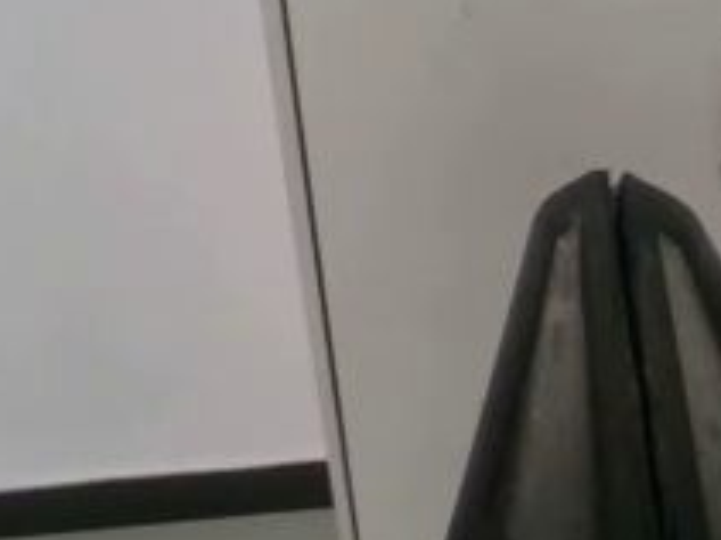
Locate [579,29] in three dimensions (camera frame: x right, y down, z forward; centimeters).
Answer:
(10.8, -11.8, 53.7)

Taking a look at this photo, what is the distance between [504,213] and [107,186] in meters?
0.446

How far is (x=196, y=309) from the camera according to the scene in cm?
104.6

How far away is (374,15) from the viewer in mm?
524

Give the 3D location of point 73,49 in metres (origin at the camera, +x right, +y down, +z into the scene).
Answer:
(-0.210, -0.165, 0.873)

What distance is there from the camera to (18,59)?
34.54 inches

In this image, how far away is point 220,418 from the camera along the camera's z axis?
114.7cm

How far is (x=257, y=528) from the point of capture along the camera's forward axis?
1.219m

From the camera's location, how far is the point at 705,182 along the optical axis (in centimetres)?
60.4

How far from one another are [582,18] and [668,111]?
77 mm

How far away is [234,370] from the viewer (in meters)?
1.103

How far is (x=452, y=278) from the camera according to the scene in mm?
640

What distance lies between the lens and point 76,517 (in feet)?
4.004

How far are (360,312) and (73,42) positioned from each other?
0.361 metres

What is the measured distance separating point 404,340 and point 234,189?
0.336 m

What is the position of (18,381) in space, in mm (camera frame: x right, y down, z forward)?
(-313, 103, 1101)
